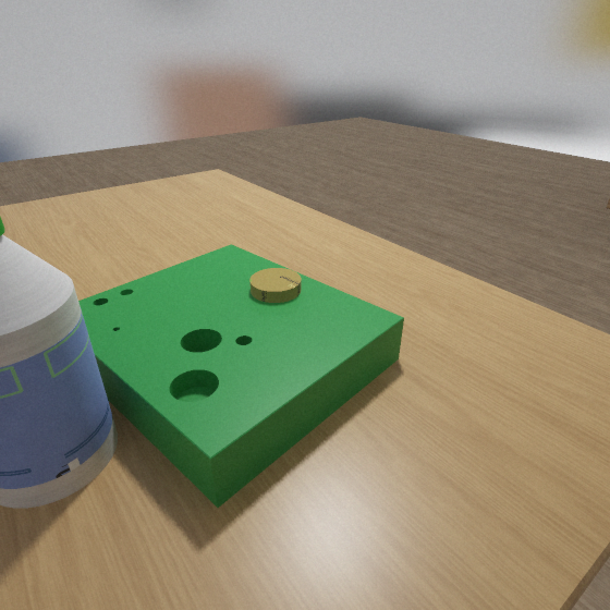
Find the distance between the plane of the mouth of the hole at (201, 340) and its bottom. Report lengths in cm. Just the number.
1.7
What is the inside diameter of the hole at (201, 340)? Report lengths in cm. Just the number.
2.6
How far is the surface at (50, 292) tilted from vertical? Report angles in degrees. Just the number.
37
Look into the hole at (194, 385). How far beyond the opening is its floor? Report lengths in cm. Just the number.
1.3
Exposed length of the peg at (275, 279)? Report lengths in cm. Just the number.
0.9
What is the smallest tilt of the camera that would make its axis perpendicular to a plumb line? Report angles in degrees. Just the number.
31
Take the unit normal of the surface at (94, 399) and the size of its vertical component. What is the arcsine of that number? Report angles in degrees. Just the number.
0
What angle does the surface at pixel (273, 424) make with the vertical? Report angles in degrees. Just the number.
0
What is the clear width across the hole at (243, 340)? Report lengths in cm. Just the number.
1.1
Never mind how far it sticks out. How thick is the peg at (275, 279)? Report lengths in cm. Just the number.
3.9
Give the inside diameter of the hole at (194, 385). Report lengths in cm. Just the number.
2.7
